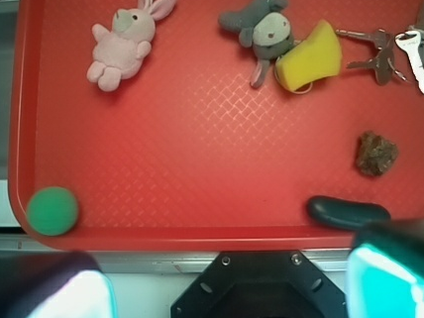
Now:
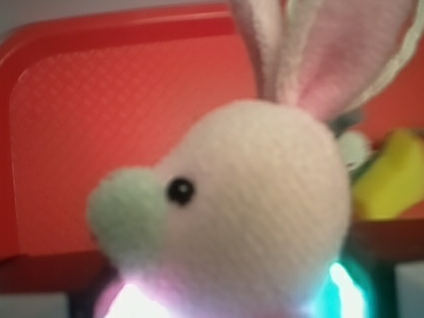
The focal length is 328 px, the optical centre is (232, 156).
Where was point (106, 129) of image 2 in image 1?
[108, 8]
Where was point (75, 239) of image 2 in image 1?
[77, 80]
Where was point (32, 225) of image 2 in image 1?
[49, 68]
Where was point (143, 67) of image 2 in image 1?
out of view
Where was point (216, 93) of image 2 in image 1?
out of view
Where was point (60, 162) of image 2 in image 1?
[74, 28]
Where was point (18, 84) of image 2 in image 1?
out of view
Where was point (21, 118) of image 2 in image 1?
out of view
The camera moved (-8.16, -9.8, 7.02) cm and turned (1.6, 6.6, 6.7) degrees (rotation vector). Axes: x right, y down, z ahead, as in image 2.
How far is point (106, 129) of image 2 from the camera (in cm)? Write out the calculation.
Match in image 1: (108, 8)
Lens distortion: small
With the camera's turn undone = (108, 8) rotated by (-1.6, -6.6, -6.7) degrees = (47, 29)
Shift in y = 29 - 129 = -100 px
Pixels from centre = 29 - 156 = -127 px
Depth = (focal length * move down - pixels from centre * move ahead) / shift = (328 * (-9.8) - (-127) * 7.02) / (-100) = (-3214.4 - (-891.54)) / (-100) = -2322.86 / (-100) = 23.2 cm
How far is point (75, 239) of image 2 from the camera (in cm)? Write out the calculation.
Match in image 1: (77, 80)
Lens distortion: small
With the camera's turn undone = (77, 80) rotated by (-1.6, -6.6, -6.7) degrees = (21, 107)
Shift in y = 107 - 239 = -132 px
Pixels from centre = 107 - 156 = -49 px
Depth = (focal length * move down - pixels from centre * move ahead) / shift = (328 * (-9.8) - (-49) * 7.02) / (-132) = (-3214.4 - (-343.98)) / (-132) = -2870.42 / (-132) = 21.7 cm
